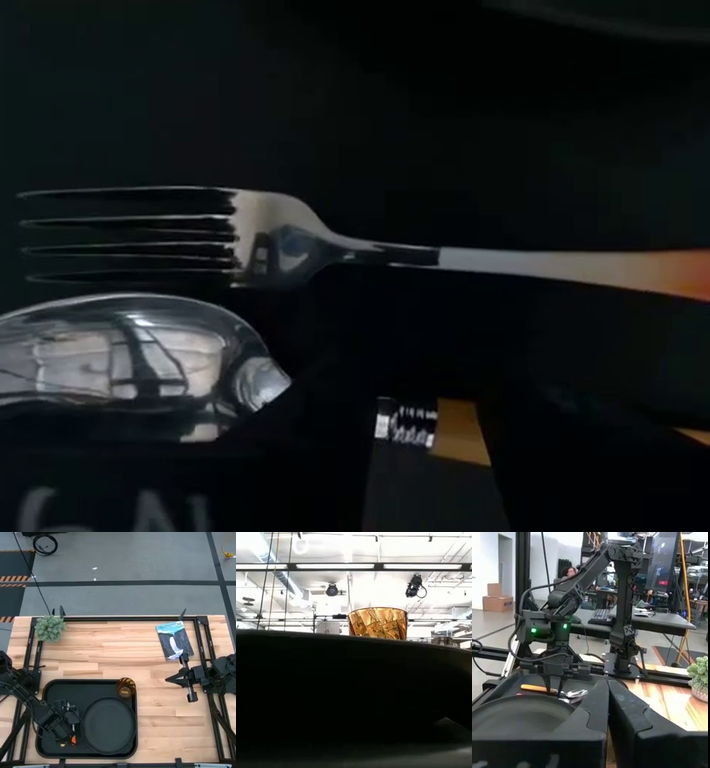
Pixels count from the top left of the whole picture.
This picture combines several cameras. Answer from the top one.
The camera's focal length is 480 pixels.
* **the fork seen at <353, 254> relative to gripper:** 0.018m left; 0.022m up; 0.005m forward.
* **lateral correction for the spoon seen at <98, 367>:** 0.075m left.
* **the spoon seen at <98, 367> distance from lens:** 0.107m.
